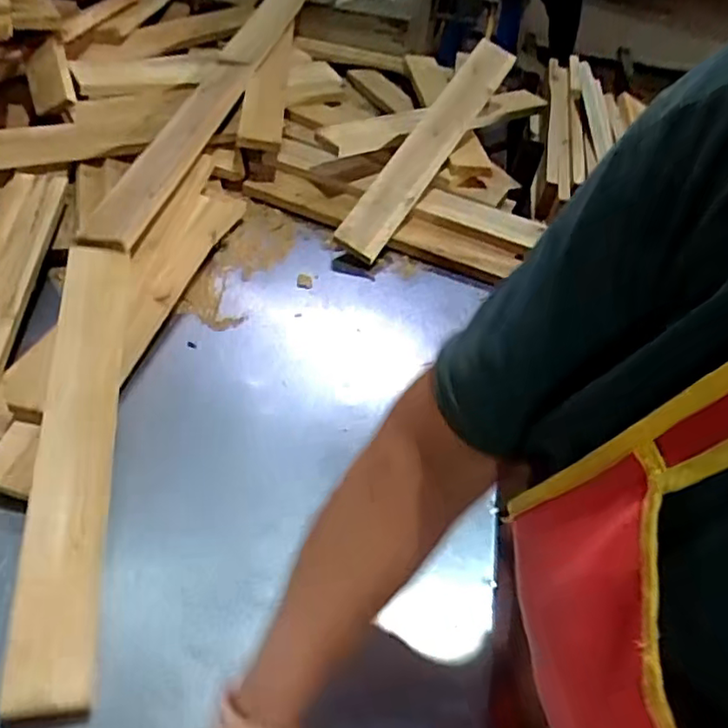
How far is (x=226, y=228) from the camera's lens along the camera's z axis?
0.992 meters

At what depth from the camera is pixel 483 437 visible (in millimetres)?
348

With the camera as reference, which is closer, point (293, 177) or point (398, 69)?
point (293, 177)

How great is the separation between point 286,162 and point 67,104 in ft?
1.201

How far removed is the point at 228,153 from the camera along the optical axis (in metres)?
1.064

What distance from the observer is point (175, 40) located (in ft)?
4.416

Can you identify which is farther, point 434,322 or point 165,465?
point 434,322

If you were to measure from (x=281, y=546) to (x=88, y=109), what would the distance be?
824 millimetres

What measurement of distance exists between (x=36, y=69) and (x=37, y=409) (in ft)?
2.404

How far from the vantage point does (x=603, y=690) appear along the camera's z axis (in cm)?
24.6

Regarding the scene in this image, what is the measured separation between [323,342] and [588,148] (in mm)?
736

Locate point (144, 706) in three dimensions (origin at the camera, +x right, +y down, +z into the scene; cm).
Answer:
(-18.4, 28.8, 53.0)

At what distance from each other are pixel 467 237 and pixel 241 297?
0.362m

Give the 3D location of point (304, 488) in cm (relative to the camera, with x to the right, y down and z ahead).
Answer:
(-6.5, 13.6, 69.2)

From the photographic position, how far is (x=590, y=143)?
124.9 cm

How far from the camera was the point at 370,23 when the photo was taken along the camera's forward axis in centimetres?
141.8

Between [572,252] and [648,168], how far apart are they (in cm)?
5.1

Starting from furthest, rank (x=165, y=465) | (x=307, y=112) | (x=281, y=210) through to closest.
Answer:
(x=307, y=112) → (x=281, y=210) → (x=165, y=465)

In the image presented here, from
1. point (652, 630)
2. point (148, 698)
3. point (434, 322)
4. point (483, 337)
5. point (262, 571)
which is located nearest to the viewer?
point (652, 630)

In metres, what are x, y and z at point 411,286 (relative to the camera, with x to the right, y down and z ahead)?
(0.071, -0.117, 0.949)

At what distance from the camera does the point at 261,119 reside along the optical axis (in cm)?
116.8

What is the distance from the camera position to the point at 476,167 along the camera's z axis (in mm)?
1091

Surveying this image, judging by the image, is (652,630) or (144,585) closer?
(652,630)
